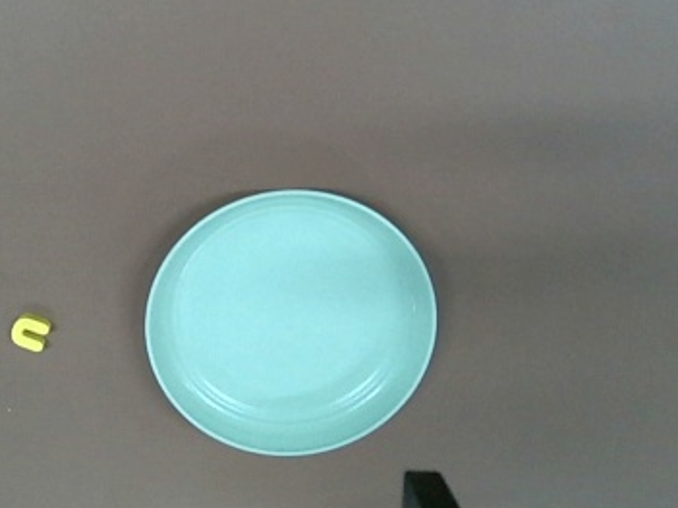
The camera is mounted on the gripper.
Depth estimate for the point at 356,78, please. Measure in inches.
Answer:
19.1
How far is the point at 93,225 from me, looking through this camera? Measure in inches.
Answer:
19.4
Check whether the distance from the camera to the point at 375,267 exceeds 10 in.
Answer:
yes
